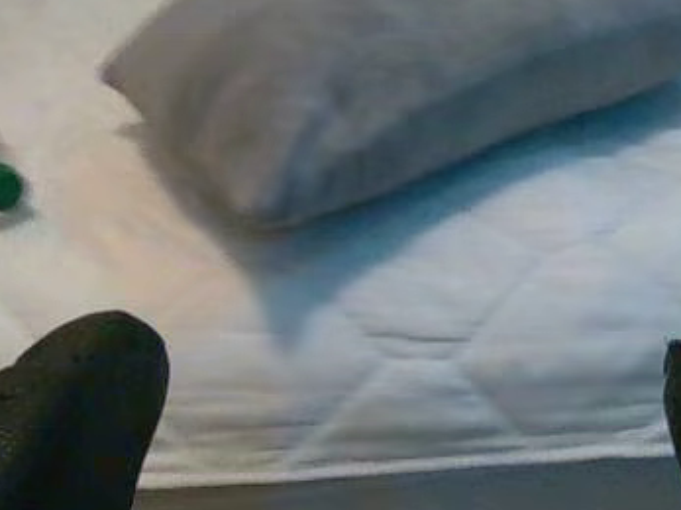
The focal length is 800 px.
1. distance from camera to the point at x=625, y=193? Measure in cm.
The point at x=625, y=193 sits about 45.9 centimeters away.
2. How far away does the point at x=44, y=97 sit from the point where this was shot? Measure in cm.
The depth is 67.3 centimeters.
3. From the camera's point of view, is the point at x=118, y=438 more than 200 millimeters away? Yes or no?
no
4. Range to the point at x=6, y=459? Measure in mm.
Roughly 66 millimeters.
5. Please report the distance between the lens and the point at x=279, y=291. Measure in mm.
Roughly 428 millimeters.
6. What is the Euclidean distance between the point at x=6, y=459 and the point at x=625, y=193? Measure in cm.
44.1 centimeters
